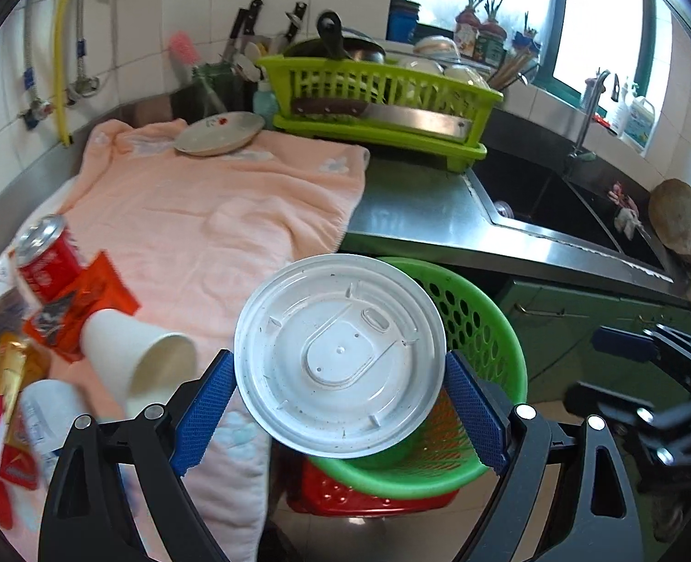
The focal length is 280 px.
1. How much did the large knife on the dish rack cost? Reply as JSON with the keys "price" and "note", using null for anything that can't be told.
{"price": null, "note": "The photo doesn't show what the knife cost."}
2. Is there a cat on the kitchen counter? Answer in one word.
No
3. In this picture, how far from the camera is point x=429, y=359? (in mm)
119 millimeters
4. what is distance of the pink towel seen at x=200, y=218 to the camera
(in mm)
308 millimeters
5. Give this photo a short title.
Gripper holding a lid in a kitchen
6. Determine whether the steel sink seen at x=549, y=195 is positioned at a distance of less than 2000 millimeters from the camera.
yes
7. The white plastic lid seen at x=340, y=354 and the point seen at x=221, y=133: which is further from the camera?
the point seen at x=221, y=133
